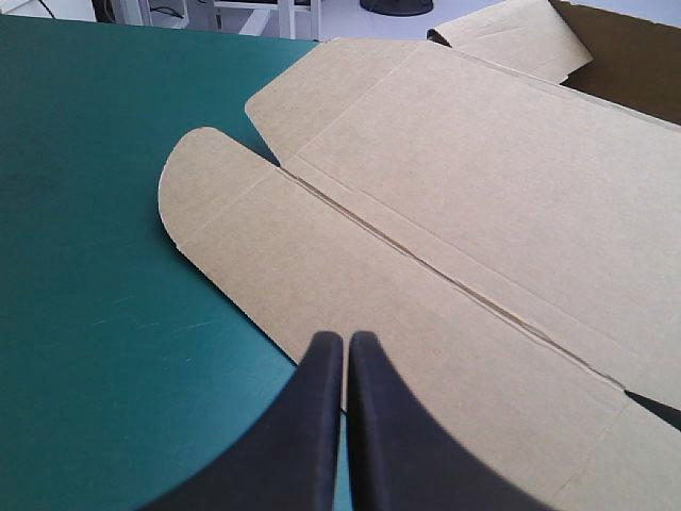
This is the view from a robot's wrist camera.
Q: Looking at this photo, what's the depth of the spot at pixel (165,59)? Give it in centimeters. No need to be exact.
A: 66 centimeters
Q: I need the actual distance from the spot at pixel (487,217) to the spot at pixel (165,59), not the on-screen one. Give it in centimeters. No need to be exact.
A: 49 centimeters
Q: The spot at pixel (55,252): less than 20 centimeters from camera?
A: No
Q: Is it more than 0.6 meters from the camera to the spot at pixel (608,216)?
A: No
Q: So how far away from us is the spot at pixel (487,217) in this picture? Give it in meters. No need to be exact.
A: 0.35 meters
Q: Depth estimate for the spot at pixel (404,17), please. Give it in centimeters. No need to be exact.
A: 270 centimeters
